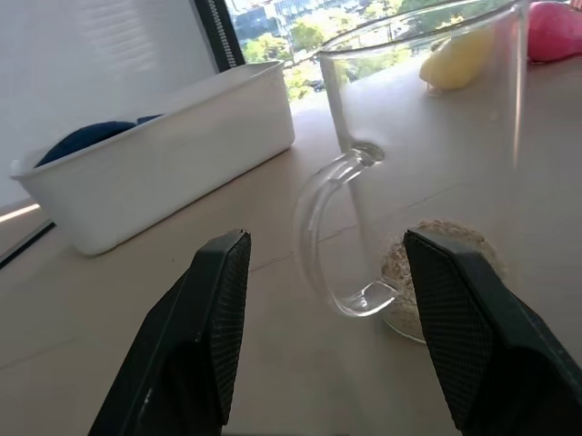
Check if the spot at column 198, row 104 is closer to camera than the spot at column 471, row 412. Answer yes or no. Answer: no
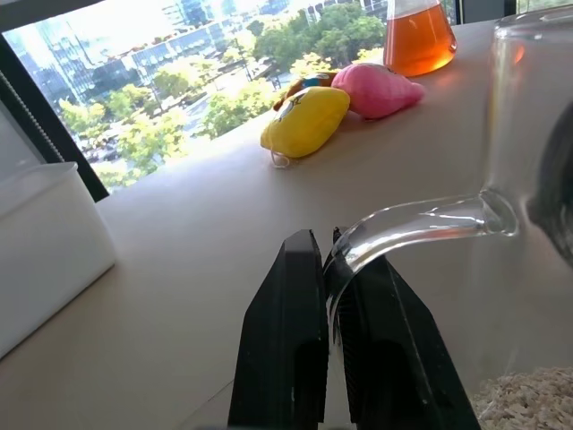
Check if the spot at column 124, row 273 is closer to camera than the pink soft toy @ column 376, row 90. Answer yes or no. Answer: yes
